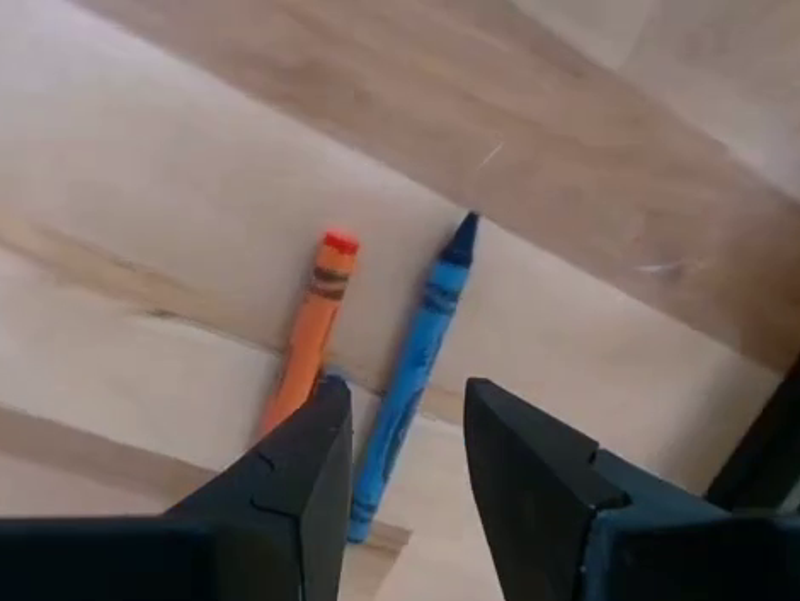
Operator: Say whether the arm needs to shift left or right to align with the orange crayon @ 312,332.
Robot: left
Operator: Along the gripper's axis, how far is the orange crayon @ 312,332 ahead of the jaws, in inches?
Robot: 1.0
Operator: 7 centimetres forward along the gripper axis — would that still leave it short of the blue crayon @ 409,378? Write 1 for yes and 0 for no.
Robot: 0
